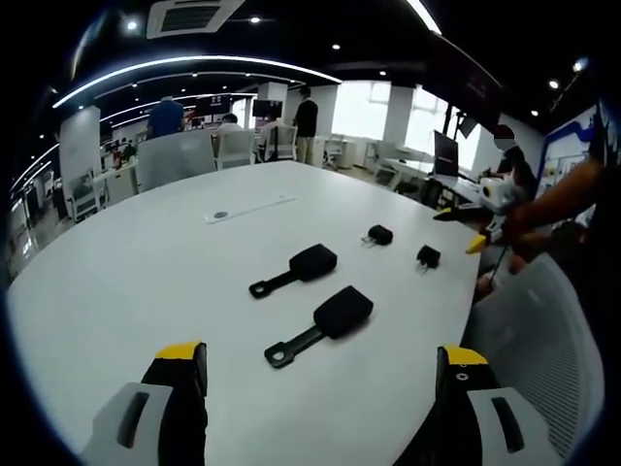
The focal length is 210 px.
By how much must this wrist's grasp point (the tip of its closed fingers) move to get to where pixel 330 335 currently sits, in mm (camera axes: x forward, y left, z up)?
(127, -10, -51)

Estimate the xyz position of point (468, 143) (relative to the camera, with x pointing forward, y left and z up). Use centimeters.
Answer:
(268.9, -274.3, 193.8)

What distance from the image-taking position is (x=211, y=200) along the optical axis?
59.3 cm

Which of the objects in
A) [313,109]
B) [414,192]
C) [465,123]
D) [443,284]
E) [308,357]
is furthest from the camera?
[313,109]

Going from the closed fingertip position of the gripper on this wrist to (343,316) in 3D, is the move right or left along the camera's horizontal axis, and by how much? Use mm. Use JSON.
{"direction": "right", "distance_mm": 27}

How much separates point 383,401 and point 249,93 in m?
7.07

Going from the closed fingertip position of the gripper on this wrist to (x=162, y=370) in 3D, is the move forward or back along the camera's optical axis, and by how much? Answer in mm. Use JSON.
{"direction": "back", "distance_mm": 57}

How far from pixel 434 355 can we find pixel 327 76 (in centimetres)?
584.8

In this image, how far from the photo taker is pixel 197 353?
82 mm

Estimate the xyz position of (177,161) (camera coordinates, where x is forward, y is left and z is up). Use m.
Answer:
(0.823, 0.753, 0.457)

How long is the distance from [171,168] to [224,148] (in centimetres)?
143.3

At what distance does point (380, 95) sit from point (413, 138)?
1317 mm

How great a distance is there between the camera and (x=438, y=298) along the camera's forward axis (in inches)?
12.72

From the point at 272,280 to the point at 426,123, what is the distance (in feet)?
14.85

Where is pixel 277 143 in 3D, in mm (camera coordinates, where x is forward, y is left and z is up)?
(2504, 582, 1432)

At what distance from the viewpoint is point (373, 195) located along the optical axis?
2.468ft

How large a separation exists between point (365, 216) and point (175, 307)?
51.3cm

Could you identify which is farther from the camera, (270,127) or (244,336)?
(270,127)

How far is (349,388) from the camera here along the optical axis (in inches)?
7.57

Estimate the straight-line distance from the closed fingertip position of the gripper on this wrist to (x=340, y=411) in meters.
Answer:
0.13

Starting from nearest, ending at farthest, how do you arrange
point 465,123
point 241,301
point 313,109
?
point 241,301, point 465,123, point 313,109

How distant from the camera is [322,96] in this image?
4588 mm

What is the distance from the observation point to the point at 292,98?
5.03m

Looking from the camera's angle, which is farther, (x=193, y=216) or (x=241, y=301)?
(x=193, y=216)

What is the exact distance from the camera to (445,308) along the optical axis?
11.91 inches

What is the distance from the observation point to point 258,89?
462.0cm

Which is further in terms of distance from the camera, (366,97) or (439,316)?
(366,97)
